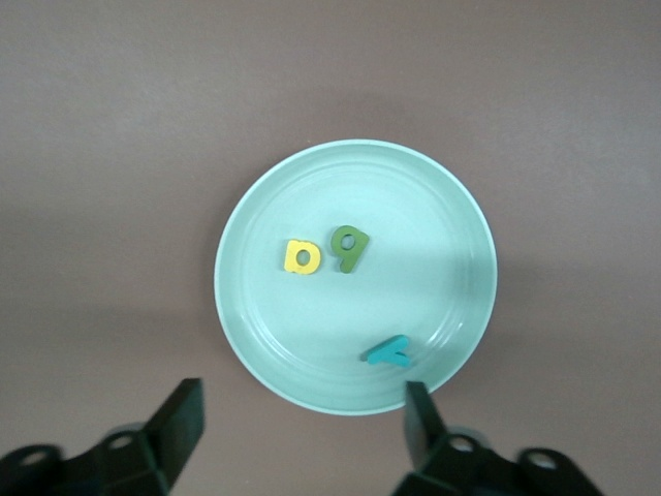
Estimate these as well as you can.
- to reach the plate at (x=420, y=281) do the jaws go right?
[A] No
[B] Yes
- [B] Yes
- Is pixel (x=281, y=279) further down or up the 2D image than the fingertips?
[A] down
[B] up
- [B] up
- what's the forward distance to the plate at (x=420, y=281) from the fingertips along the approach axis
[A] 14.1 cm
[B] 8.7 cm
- [A] 14.1 cm
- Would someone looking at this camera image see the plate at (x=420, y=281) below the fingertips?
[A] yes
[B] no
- [B] no
